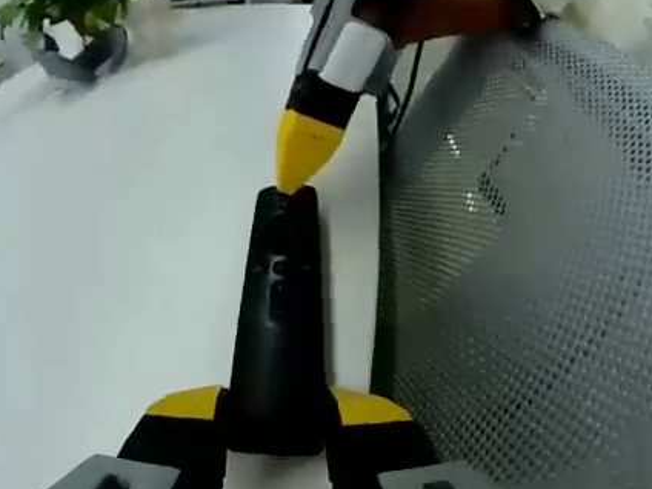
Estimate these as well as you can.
What is the depth value of the remote located at [277, 323]?
4.9 inches.
Need the closer of pixel [66, 375] and pixel [271, 146] to the camera.
Pixel [66, 375].
By how much does the camera's distance to pixel [434, 302] exceed its distance to pixel [365, 31]?
2.1 inches.
